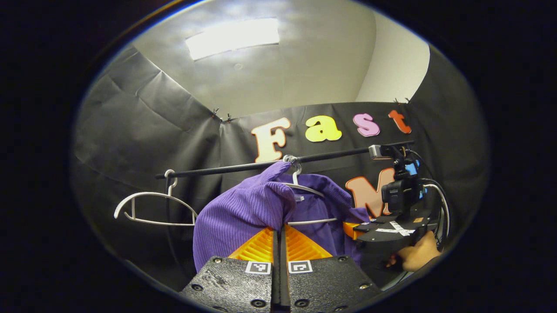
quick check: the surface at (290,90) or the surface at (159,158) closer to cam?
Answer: the surface at (159,158)
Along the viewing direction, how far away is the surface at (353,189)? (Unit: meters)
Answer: 0.575 meters
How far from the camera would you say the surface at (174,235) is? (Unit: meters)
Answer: 0.341 meters
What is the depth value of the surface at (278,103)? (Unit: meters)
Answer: 2.108 meters
